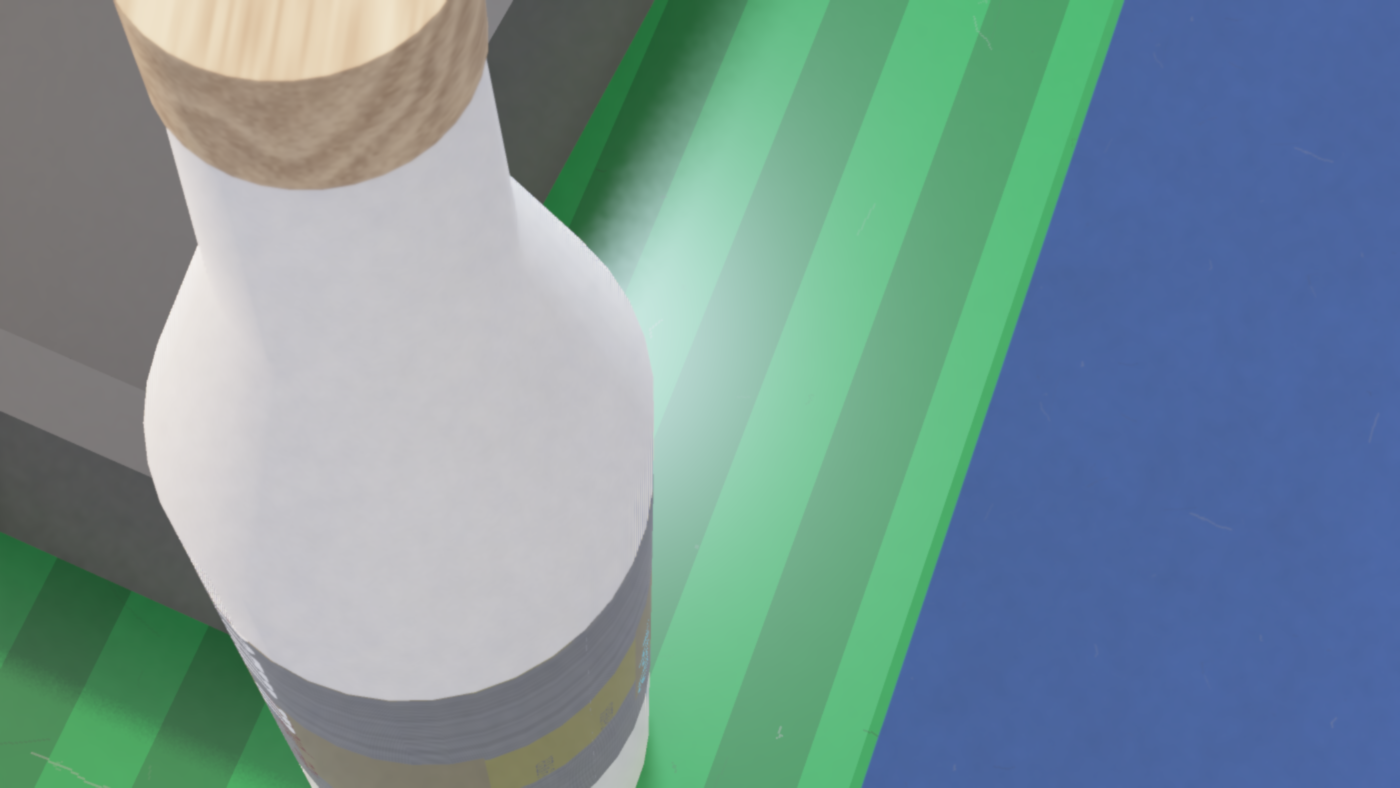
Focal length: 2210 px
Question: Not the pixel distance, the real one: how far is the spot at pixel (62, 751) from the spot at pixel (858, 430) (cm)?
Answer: 15.3

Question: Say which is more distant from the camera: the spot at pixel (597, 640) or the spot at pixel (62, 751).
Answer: spot at pixel (62, 751)

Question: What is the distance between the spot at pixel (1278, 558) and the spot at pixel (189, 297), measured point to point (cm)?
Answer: 112.4

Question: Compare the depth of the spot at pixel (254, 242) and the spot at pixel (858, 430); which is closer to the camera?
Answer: spot at pixel (254, 242)

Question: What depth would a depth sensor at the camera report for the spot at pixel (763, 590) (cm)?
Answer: 39.9

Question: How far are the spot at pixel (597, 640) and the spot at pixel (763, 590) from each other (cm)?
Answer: 11.8

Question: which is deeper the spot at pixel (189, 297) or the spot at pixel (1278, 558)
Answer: spot at pixel (1278, 558)

